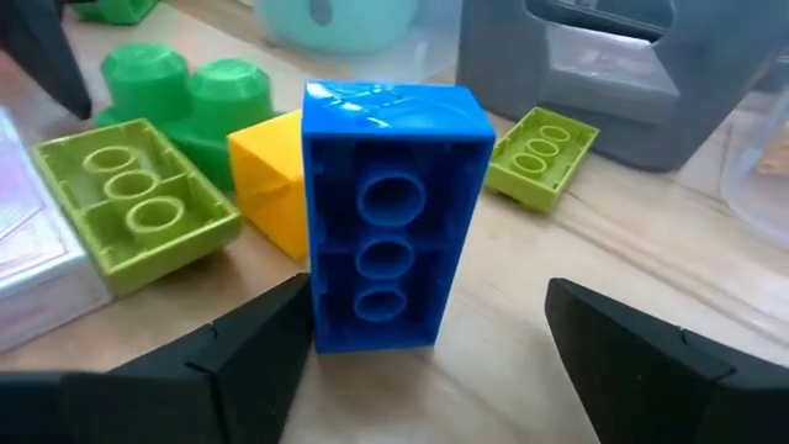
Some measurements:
Suppose the left side of the image were blacked out. Would the yellow brick @ [266, 164] be hidden?
Answer:
yes
Compared with panning right, does panning the camera left carry less or more chance of the yellow brick @ [266, 164] blocking the middle of the view?
Answer:
more
If you had to point to where the grey bin @ [656, 91] is, would you point left or right of centre?
Answer:
right
